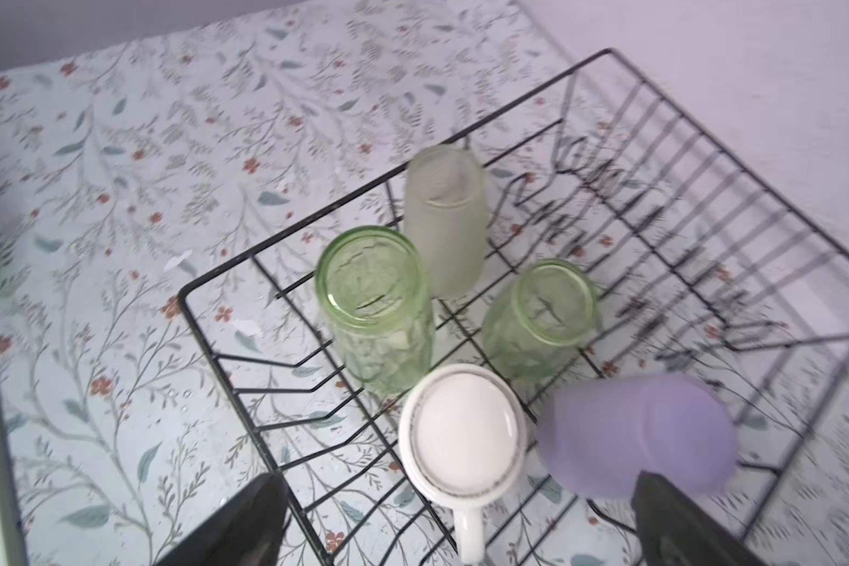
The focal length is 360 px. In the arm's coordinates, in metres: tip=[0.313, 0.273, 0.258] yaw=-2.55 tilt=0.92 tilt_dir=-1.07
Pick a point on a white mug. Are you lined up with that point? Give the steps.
White mug: pixel (463, 428)
Spot straight below the gripper: (432, 482)
Offset right in the picture: about 0.018 m
Offset up in the picture: about 0.029 m
Picture right, in the arm's axes = (cos(yaw), sin(yaw)) = (cos(-2.55), sin(-2.55)) = (-0.830, -0.558)
Picture up, in the arm's axes = (-sin(yaw), cos(yaw)) = (0.558, -0.830)
Move = offset right * picture right + offset up * picture up = 0.018 * (-0.830, -0.558) + 0.029 * (0.558, -0.830) = (0.001, -0.034) m
New position = tip + move = (0.313, 0.273) + (0.001, -0.034) = (0.314, 0.239) m
Distance to move = sqrt(0.001^2 + (-0.034)^2) = 0.034 m
Lined up (within 0.02 m)? 0.034 >= 0.02, so no
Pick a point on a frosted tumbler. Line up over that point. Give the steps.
Frosted tumbler: pixel (445, 200)
Spot straight below the gripper: (432, 482)
Offset right in the picture: about 0.003 m
Offset up in the picture: about 0.167 m
Picture right, in the arm's axes = (cos(yaw), sin(yaw)) = (cos(-2.55), sin(-2.55)) = (-0.830, -0.558)
Picture up, in the arm's axes = (-sin(yaw), cos(yaw)) = (0.558, -0.830)
Move = offset right * picture right + offset up * picture up = 0.003 * (-0.830, -0.558) + 0.167 * (0.558, -0.830) = (0.091, -0.140) m
New position = tip + move = (0.313, 0.273) + (0.091, -0.140) = (0.404, 0.133) m
Distance to move = sqrt(0.091^2 + (-0.140)^2) = 0.167 m
Lined up before the move (within 0.02 m)? 0.167 >= 0.02, so no
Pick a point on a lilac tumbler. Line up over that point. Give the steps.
Lilac tumbler: pixel (615, 428)
Spot straight below the gripper: (432, 482)
Offset right in the picture: about 0.097 m
Offset up in the picture: about 0.025 m
Picture right, in the arm's axes = (cos(yaw), sin(yaw)) = (cos(-2.55), sin(-2.55)) = (-0.830, -0.558)
Picture up, in the arm's axes = (-sin(yaw), cos(yaw)) = (0.558, -0.830)
Move = offset right * picture right + offset up * picture up = 0.097 * (-0.830, -0.558) + 0.025 * (0.558, -0.830) = (-0.067, -0.075) m
New position = tip + move = (0.313, 0.273) + (-0.067, -0.075) = (0.246, 0.198) m
Distance to move = sqrt((-0.067)^2 + (-0.075)^2) = 0.101 m
Lined up before the move (within 0.02 m)? 0.101 >= 0.02, so no
